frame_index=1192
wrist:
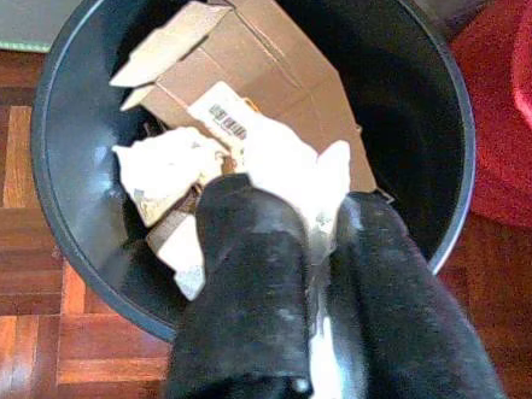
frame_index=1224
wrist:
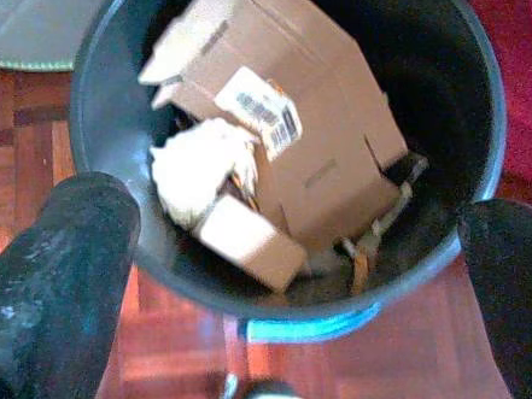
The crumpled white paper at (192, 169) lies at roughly 47.7 cm from the camera.
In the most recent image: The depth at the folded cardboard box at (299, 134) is 44.4 cm.
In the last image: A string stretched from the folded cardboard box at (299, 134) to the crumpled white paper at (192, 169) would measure 11.2 cm.
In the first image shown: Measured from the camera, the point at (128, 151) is 46.2 cm away.
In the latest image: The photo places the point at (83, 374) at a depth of 7.3 cm.
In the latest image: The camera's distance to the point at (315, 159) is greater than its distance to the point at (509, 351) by 35.2 cm.
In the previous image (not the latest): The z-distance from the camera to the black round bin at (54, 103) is 32.1 cm.
